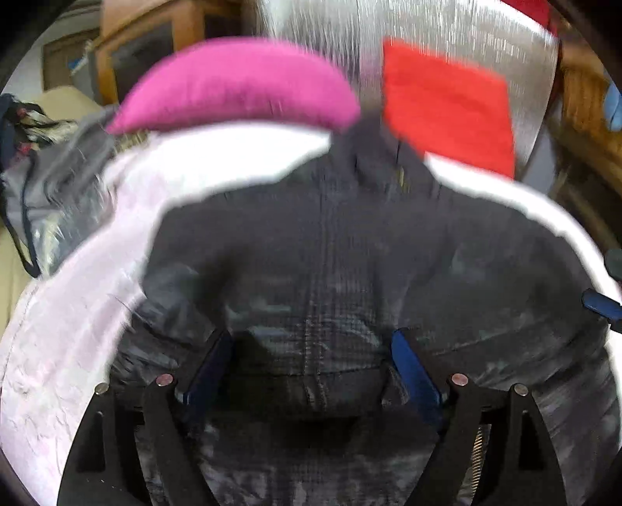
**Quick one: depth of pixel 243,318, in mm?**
115 mm

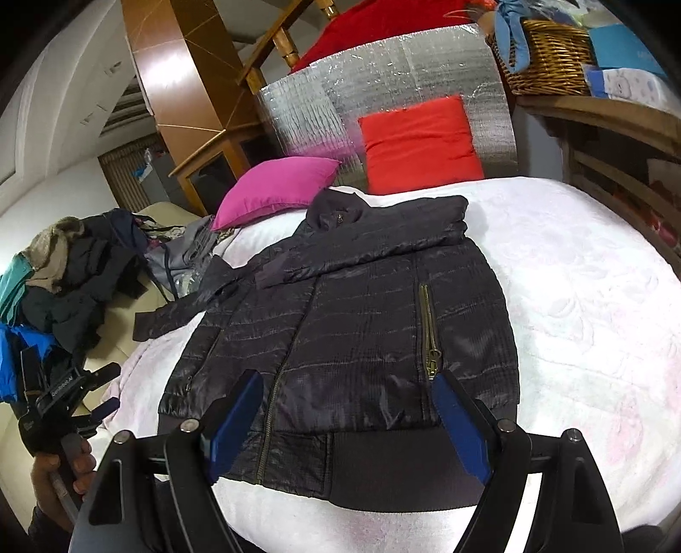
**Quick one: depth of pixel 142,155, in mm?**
2681 mm

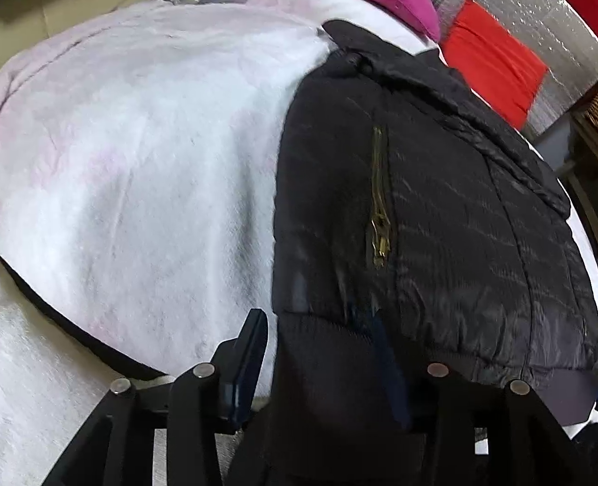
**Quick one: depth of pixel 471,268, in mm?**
183 mm

